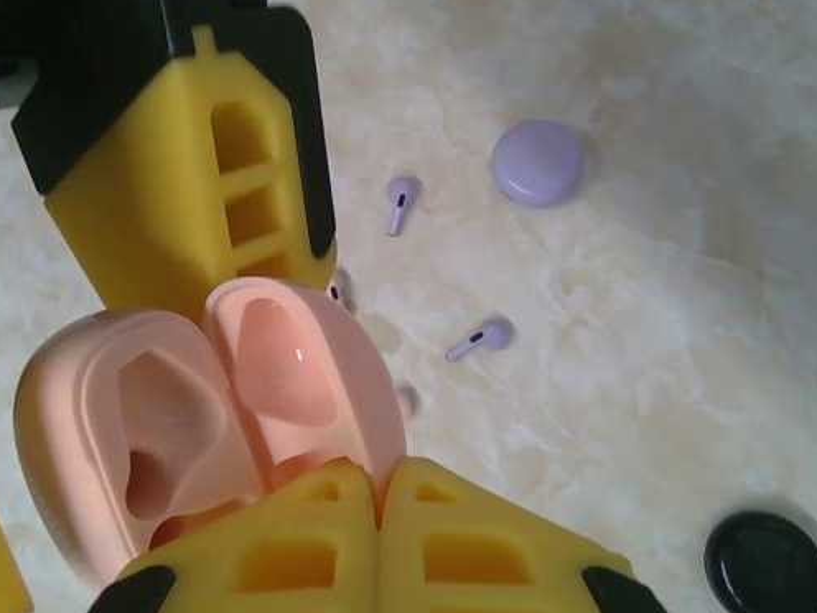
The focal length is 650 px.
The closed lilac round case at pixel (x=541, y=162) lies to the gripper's right.
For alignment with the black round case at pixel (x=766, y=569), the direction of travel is right.
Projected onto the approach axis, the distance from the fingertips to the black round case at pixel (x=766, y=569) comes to 12.2 centimetres.
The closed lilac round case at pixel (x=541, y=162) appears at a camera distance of 34.5 centimetres.
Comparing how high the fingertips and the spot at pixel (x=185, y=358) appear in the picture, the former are lower.
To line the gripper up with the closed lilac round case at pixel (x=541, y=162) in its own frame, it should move 8.7 centimetres to the right and 3.5 centimetres down.
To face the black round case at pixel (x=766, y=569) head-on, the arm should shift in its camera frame down.
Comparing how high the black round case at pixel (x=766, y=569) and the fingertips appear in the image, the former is lower.
